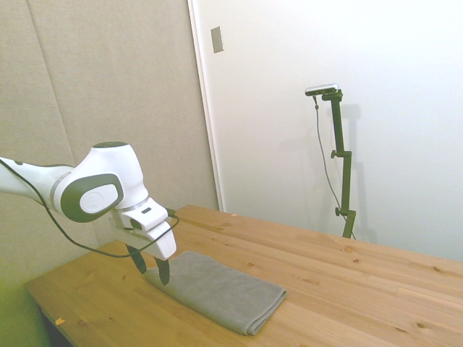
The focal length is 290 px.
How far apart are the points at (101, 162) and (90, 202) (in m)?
0.08
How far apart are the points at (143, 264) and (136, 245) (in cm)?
9.4
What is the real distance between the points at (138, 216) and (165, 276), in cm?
17.7
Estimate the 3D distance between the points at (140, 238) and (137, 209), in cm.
7.8
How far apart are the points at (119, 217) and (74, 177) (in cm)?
13.1
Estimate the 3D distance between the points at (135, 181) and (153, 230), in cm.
10.7
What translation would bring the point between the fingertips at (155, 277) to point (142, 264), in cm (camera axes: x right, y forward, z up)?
-3.6, 1.6, 2.5
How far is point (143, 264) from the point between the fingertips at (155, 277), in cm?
4.7
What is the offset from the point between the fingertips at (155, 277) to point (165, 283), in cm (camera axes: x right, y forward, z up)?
3.3, -3.4, -0.3
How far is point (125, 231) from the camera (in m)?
0.67
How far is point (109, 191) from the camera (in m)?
0.54
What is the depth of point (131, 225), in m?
0.60
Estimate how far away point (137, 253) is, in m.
0.71
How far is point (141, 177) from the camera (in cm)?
60.7
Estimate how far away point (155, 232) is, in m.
0.59
